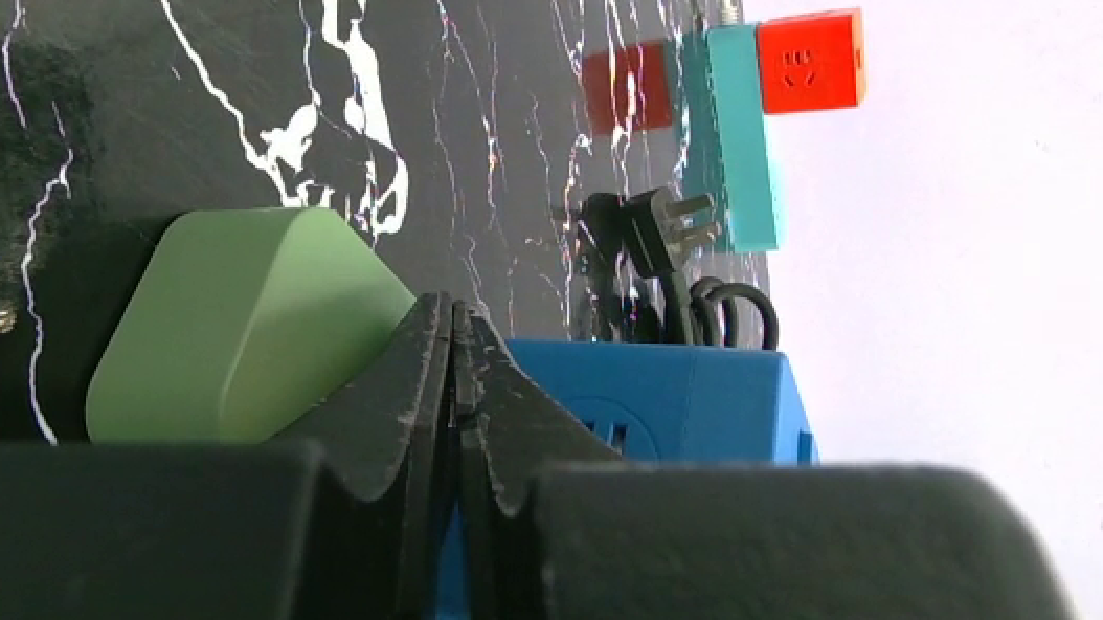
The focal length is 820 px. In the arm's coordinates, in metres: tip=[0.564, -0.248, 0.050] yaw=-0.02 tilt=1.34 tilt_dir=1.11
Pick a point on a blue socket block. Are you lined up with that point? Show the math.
Blue socket block: at (666, 403)
Spot straight below the gripper: (287, 328)
Error right in the image ≈ 0.016 m
Error up in the image ≈ -0.014 m
Image right, in the arm's axes = (cos(yaw), sin(yaw)) = (cos(-0.02), sin(-0.02)) = (1.000, -0.020)
Image up, in the arm's axes = (-sin(yaw), cos(yaw)) = (0.020, 1.000)
Move = error right × image right + error up × image up = 0.016 × (1.000, -0.020) + (-0.014) × (0.020, 1.000) = (0.016, -0.014) m
Target = tip + move = (0.564, -0.248) + (0.016, -0.014) = (0.580, -0.262) m
Distance to move = √(0.016² + (-0.014)²) = 0.021 m
Lined up (within 0.02 m)? 0.021 ≥ 0.02, so no
